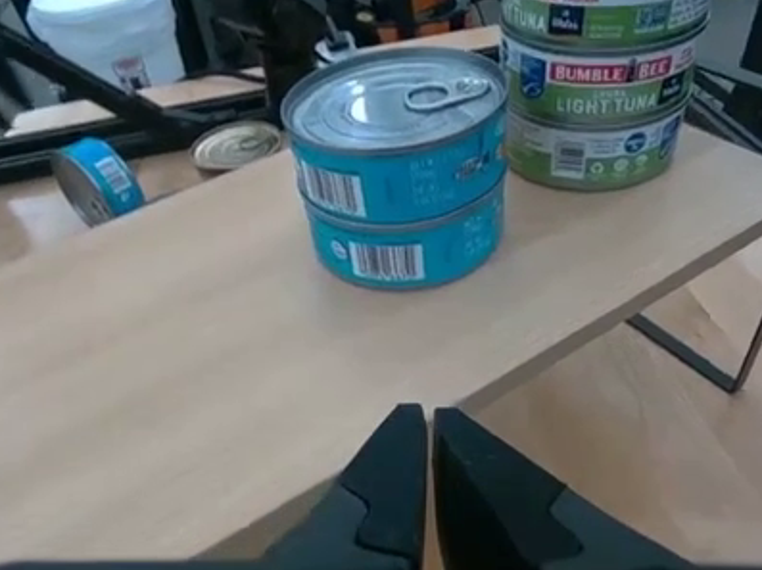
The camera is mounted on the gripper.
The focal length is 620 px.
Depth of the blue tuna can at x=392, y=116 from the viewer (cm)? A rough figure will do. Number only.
22
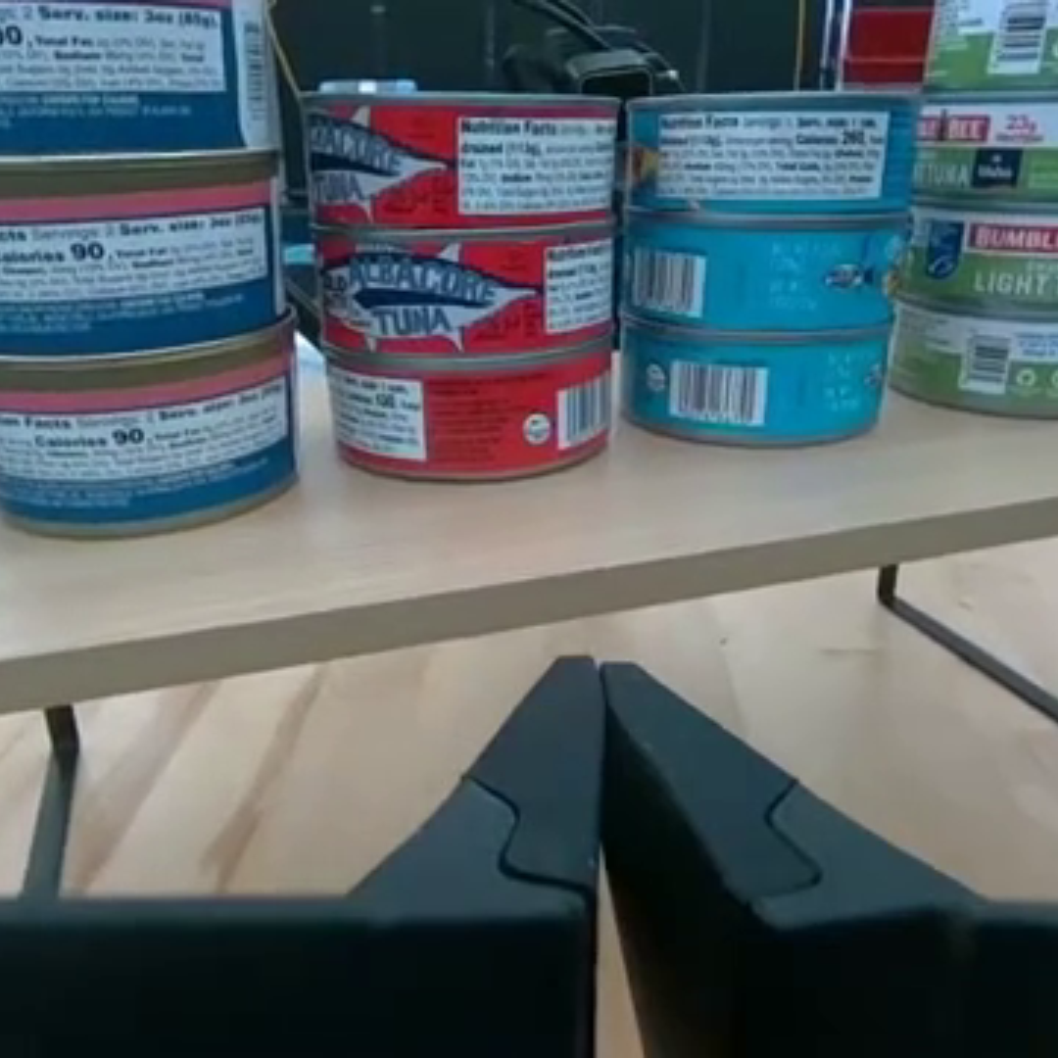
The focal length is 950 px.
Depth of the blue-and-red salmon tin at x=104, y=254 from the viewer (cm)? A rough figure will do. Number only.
20
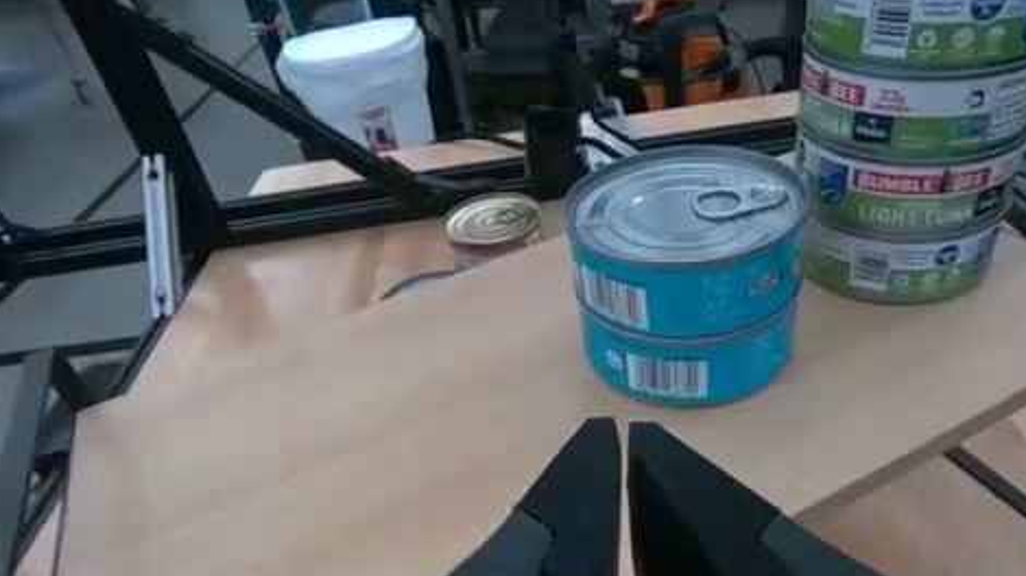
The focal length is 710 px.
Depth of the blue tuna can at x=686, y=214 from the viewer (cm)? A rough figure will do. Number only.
24
